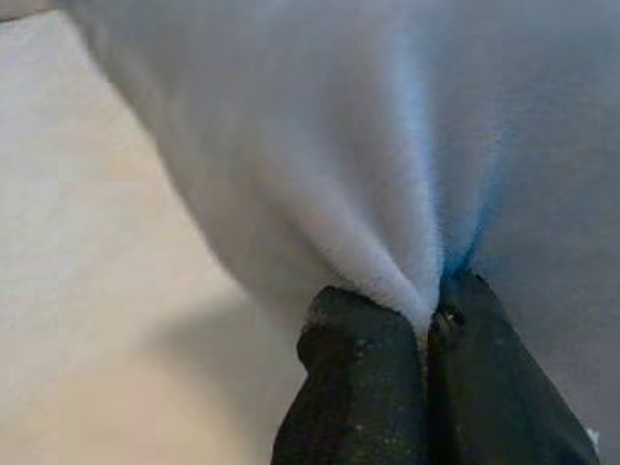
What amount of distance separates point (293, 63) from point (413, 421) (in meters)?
0.067

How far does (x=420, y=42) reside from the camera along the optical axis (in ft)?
0.340

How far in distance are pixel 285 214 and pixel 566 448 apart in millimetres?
53

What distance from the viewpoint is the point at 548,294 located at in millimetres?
96

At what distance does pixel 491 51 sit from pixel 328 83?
2.7 centimetres

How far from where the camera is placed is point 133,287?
477mm

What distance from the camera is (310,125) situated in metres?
0.100

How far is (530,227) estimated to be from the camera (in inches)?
3.79

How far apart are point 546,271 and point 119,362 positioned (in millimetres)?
370

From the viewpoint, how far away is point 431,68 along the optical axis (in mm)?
101

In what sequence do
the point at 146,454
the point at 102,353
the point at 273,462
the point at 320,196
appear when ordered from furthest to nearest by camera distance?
the point at 102,353 → the point at 146,454 → the point at 320,196 → the point at 273,462

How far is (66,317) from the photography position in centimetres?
46.8

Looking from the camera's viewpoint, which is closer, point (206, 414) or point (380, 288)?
point (380, 288)

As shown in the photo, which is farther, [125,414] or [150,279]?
[150,279]

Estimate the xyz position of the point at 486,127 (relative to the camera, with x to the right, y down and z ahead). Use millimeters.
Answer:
(28, -16, 98)

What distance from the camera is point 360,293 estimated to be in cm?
8.5

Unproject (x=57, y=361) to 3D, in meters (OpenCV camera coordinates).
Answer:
(-0.168, 0.087, 0.436)

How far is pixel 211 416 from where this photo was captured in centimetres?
36.9

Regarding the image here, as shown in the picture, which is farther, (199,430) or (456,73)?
(199,430)

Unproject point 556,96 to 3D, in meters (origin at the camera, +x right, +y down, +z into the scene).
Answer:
(0.039, -0.022, 0.100)

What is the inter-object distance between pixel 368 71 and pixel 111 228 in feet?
1.569

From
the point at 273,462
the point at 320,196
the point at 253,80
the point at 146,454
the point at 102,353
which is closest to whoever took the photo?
the point at 273,462

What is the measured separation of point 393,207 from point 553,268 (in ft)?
0.095
